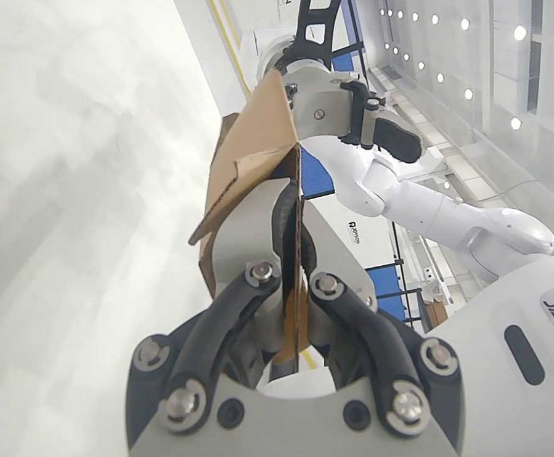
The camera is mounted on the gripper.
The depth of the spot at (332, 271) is 9.7 centimetres.
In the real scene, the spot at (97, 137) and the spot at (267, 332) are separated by 32.0 centimetres, point to point.
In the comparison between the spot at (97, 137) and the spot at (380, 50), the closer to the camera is the spot at (97, 137).
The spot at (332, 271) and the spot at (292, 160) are 5.8 centimetres apart.
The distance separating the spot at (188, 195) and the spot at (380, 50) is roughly 736.7 centimetres.
